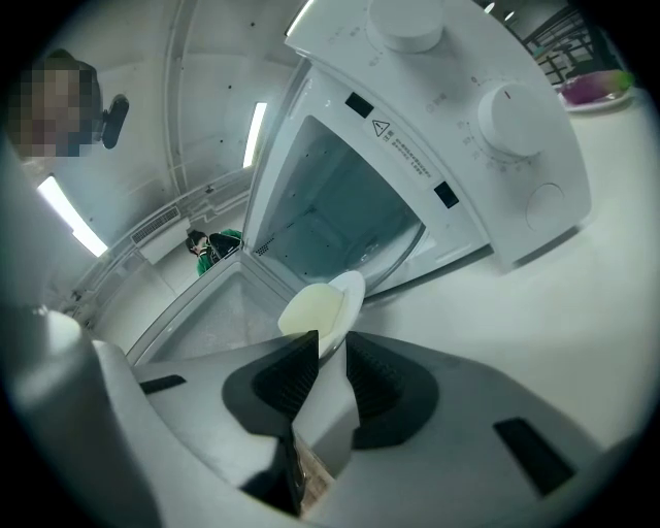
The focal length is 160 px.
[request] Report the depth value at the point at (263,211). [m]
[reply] 0.218 meters
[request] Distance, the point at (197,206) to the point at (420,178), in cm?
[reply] 362.3 centimeters
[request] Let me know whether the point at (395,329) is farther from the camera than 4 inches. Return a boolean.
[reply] true
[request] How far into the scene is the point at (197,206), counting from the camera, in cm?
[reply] 238.8 centimeters
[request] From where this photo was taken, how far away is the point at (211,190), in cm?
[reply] 250.1 centimeters
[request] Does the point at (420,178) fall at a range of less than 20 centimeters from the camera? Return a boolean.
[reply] true
